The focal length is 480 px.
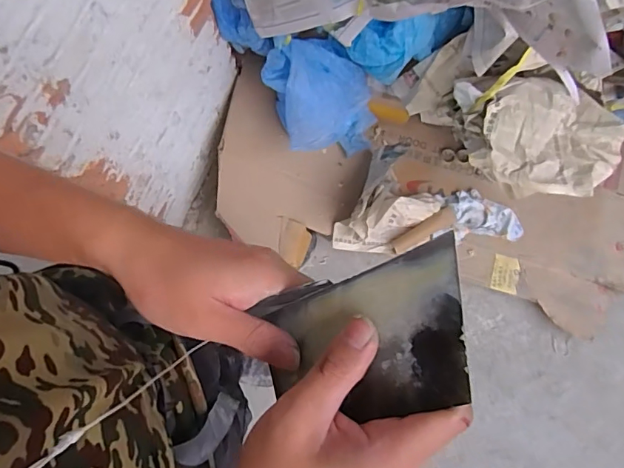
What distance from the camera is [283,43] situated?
1.045 metres

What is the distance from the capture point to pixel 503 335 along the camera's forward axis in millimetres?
1357

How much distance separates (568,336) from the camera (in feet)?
4.308

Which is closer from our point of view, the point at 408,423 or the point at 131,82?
the point at 408,423

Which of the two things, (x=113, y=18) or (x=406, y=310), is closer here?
(x=406, y=310)

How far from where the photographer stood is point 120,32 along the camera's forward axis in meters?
0.781

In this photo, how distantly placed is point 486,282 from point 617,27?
0.669m

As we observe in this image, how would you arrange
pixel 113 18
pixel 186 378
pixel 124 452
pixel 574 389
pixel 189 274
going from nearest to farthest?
pixel 189 274, pixel 124 452, pixel 186 378, pixel 113 18, pixel 574 389

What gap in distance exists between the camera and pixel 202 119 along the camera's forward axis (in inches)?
47.35

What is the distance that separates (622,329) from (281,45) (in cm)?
121.3

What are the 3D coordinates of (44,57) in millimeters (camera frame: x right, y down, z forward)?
(-364, -240, 654)

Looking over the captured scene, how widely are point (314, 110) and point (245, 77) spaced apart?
0.281m

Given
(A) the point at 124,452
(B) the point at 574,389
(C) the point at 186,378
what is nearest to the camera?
(A) the point at 124,452

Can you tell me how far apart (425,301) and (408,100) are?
42.35 inches

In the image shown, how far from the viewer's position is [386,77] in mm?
1121

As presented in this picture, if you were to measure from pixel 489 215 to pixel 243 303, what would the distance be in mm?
1182

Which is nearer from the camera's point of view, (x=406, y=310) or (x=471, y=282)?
(x=406, y=310)

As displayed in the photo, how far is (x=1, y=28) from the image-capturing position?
0.575m

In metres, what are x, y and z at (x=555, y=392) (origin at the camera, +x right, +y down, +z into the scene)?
(0.657, 0.429, 1.299)

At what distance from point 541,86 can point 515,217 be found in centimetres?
39.4

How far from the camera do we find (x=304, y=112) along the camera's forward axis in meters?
1.101

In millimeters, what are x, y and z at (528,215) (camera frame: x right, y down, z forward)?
(616, -52, 1372)

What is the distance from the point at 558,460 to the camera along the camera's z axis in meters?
1.270
